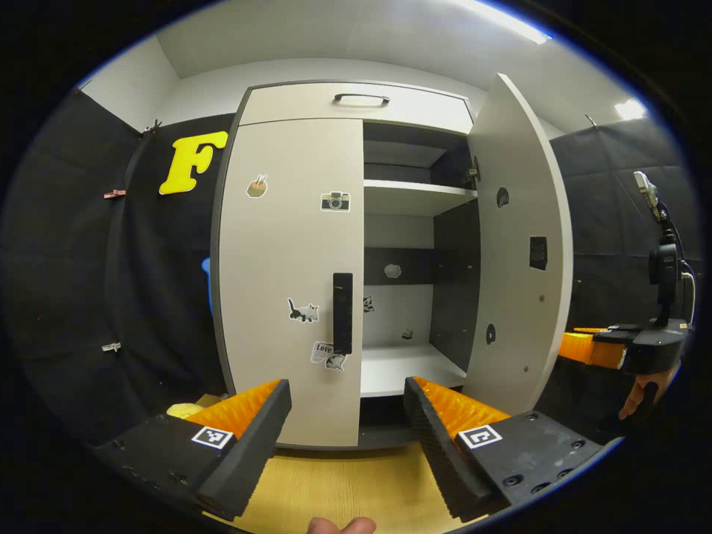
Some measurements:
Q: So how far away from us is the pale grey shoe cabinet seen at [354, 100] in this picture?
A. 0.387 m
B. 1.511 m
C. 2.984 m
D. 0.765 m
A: A
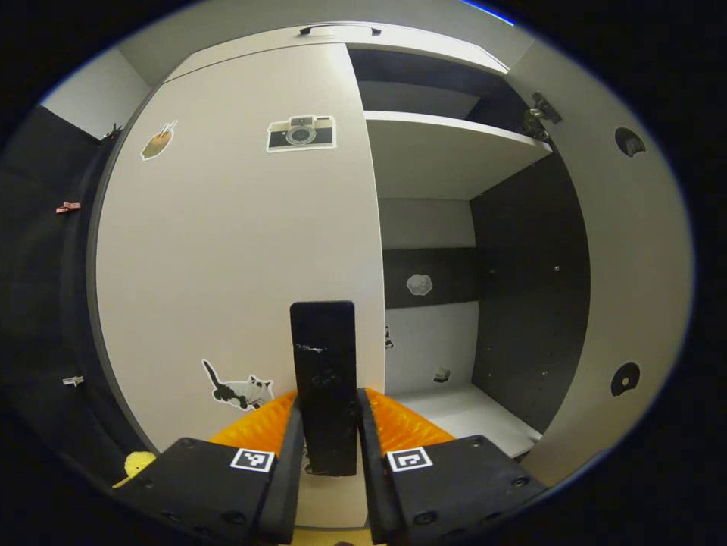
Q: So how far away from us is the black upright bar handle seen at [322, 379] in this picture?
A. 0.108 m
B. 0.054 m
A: A
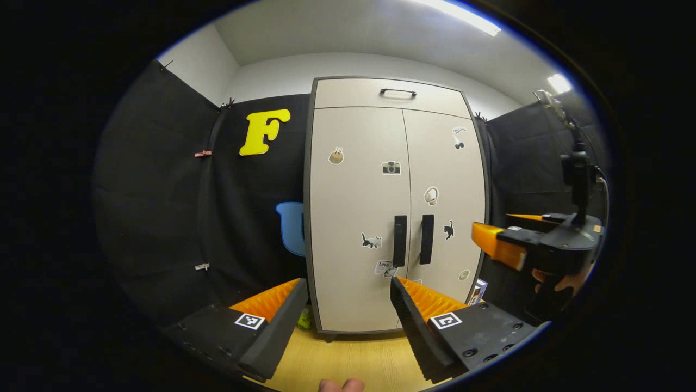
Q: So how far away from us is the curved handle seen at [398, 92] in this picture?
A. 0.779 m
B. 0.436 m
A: B
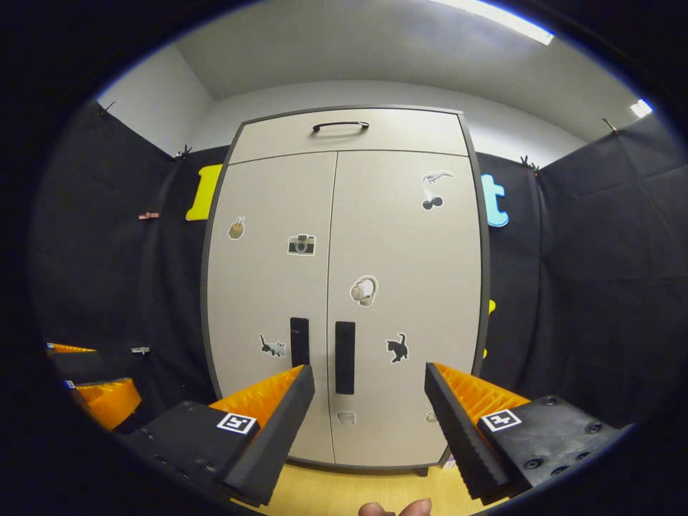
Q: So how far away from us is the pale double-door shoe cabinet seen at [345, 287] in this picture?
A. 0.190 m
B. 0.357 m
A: B
